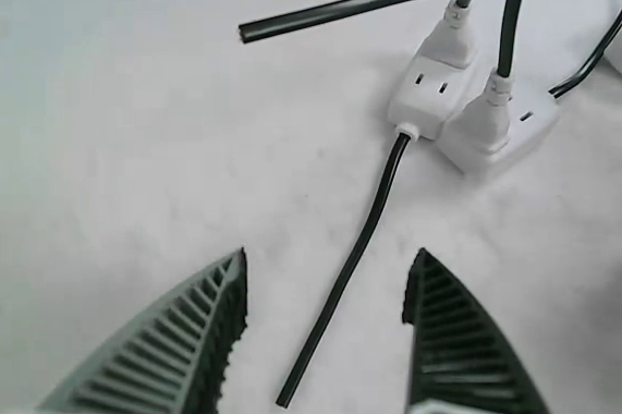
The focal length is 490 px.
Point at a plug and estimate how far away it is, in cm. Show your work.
Position in the image: (437, 78)
Edges: (414, 57), (466, 89)
Size in the image = sqrt((466 - 414)^2 + (89 - 57)^2) = 61 px
True size ≈ 3.1 cm
Depth = focal length * true size / size in the image = 490 * 3.1 / 61 = 24.9 cm
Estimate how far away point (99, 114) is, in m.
0.282
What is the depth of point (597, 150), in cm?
24.1
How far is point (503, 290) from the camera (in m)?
0.209
